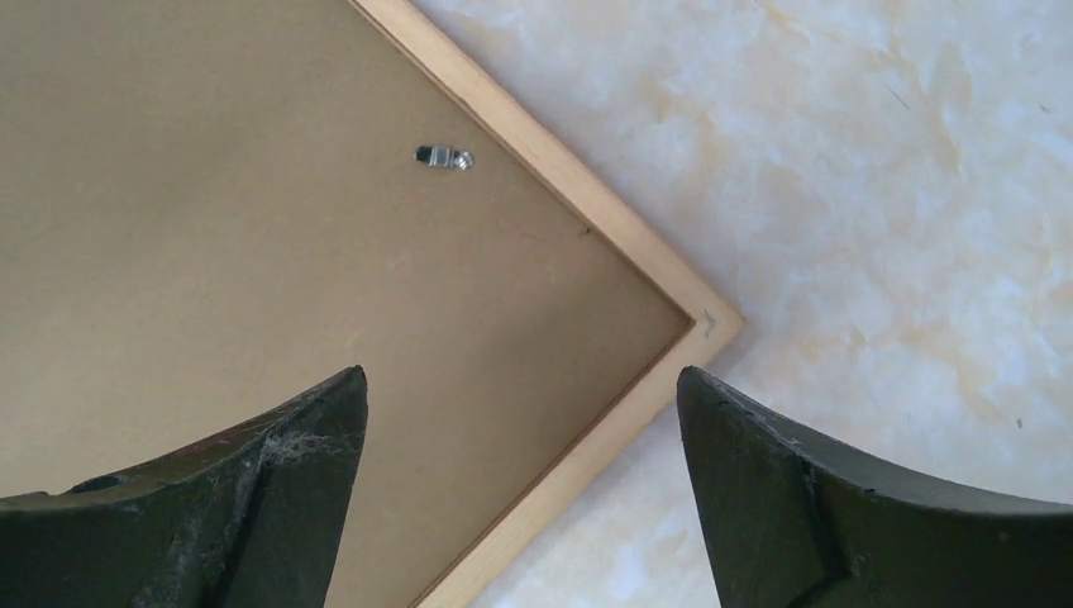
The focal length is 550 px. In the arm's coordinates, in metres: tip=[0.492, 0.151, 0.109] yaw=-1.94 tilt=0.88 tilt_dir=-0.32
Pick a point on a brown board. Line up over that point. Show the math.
Brown board: at (243, 253)
Spot straight below the gripper: (536, 359)
Offset right in the picture ~ -0.126 m
Offset up in the picture ~ 0.043 m
Picture right, in the arm's axes = (cos(yaw), sin(yaw)) = (cos(-1.94), sin(-1.94)) = (-0.361, -0.933)
Picture up, in the arm's axes = (-sin(yaw), cos(yaw)) = (0.933, -0.361)
Move = offset right * picture right + offset up * picture up = -0.126 * (-0.361, -0.933) + 0.043 * (0.933, -0.361) = (0.086, 0.102) m
Target = tip + move = (0.492, 0.151) + (0.086, 0.102) = (0.578, 0.253) m
Length of the move = sqrt(0.086**2 + 0.102**2) = 0.133 m
Lined up before the move (within 0.02 m)? 0.133 >= 0.02, so no
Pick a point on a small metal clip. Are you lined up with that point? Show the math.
Small metal clip: at (440, 157)
Spot straight below the gripper: (536, 359)
Offset right in the picture ~ -0.039 m
Offset up in the picture ~ 0.082 m
Picture right, in the arm's axes = (cos(yaw), sin(yaw)) = (cos(-1.94), sin(-1.94)) = (-0.361, -0.933)
Picture up, in the arm's axes = (-sin(yaw), cos(yaw)) = (0.933, -0.361)
Move = offset right * picture right + offset up * picture up = -0.039 * (-0.361, -0.933) + 0.082 * (0.933, -0.361) = (0.091, 0.007) m
Target = tip + move = (0.492, 0.151) + (0.091, 0.007) = (0.583, 0.158) m
Length of the move = sqrt(0.091**2 + 0.007**2) = 0.091 m
Lined up (within 0.02 m)? 0.091 >= 0.02, so no
